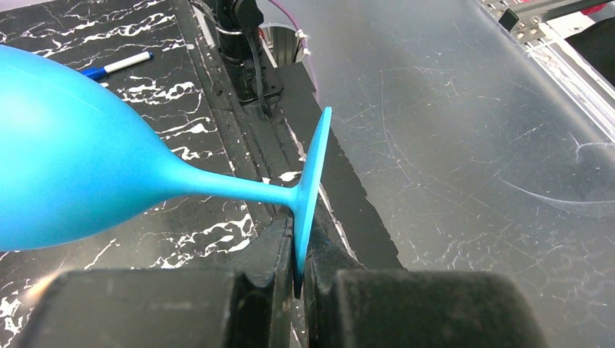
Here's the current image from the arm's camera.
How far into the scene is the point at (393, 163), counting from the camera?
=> 0.430 m
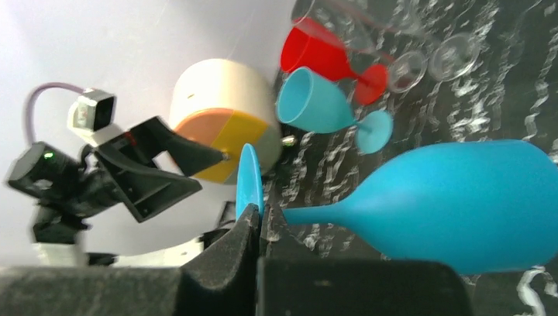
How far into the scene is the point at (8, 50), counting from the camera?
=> 0.692 m
